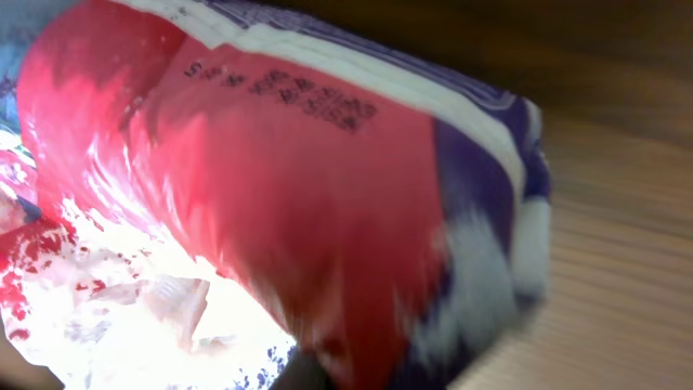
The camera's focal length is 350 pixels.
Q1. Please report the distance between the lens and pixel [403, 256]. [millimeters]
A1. 61

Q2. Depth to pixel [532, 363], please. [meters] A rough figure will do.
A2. 0.12

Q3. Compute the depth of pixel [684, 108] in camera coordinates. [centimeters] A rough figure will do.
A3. 7

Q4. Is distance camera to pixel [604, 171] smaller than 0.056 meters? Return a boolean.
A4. False

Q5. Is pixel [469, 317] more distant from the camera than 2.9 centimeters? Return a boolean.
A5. True

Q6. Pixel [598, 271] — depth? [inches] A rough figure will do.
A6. 4

